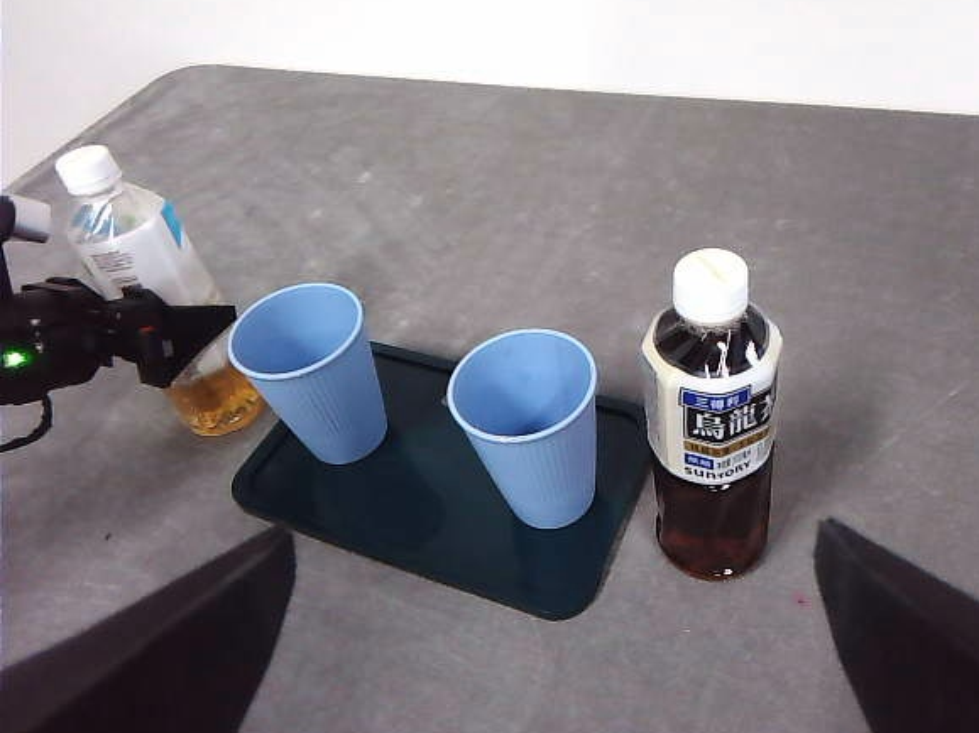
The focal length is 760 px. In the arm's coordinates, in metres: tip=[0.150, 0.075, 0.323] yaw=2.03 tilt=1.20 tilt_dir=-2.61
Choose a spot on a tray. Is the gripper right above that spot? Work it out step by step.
Tray: pixel (391, 502)
Spot straight below the gripper: below the picture
Offset right in the picture ≈ -0.161 m
Offset up in the picture ≈ 0.236 m
Picture right, in the arm's axes = (cos(yaw), sin(yaw)) = (cos(2.03), sin(2.03)) = (-0.443, 0.896)
Picture up, in the arm's axes = (-sin(yaw), cos(yaw)) = (-0.896, -0.443)
Move = offset right × picture right + offset up × picture up = -0.161 × (-0.443, 0.896) + 0.236 × (-0.896, -0.443) = (-0.140, -0.249) m
New position = tip + move = (0.150, 0.075) + (-0.140, -0.249) = (0.010, -0.174) m
Distance to move = √((-0.140)² + (-0.249)²) = 0.286 m
Lined up (within 0.02 m)? 0.286 ≥ 0.02, so no
